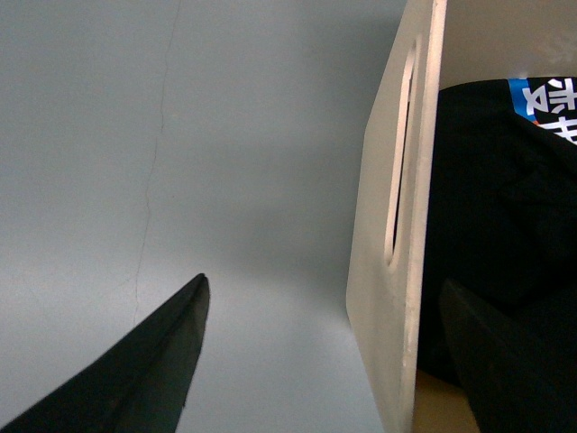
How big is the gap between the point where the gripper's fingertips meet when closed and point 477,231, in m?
0.20

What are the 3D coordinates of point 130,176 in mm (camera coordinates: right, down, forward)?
(-144, -42, 327)

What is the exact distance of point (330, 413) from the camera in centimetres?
29.3

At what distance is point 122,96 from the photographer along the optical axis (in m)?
0.34

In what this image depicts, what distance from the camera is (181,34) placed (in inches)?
13.40

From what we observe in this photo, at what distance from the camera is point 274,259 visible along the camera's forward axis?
310 mm

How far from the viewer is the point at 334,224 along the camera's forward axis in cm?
31.0

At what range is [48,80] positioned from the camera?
343mm

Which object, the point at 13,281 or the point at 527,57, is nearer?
the point at 527,57

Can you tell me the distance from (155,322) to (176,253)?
0.25 metres

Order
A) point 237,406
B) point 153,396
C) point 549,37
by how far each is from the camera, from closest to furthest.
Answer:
point 153,396, point 549,37, point 237,406

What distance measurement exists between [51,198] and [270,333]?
0.23 meters

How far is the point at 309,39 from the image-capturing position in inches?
13.06

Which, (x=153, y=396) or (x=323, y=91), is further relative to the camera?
(x=323, y=91)

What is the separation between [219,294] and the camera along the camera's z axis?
0.31m

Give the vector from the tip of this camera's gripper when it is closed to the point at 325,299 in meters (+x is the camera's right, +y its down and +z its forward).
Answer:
(0.021, 0.046, 0.202)

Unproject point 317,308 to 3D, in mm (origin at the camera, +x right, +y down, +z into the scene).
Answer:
(25, 73, 303)

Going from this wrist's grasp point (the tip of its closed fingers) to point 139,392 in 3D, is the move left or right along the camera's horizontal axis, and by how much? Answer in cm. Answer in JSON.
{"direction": "left", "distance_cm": 3.7}

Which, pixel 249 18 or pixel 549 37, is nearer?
pixel 549 37

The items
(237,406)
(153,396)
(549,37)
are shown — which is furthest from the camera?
(237,406)

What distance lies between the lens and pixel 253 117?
0.33m

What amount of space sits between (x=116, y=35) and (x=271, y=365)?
339 millimetres

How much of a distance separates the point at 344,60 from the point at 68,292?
0.32 m

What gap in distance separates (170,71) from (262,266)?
20.2 centimetres

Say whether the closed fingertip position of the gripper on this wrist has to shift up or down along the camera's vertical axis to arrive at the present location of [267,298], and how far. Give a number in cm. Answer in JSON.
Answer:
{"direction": "down", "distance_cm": 4.6}

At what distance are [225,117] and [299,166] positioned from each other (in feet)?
0.27

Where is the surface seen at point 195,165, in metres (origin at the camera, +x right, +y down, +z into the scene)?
(-0.084, -0.051, 0.324)
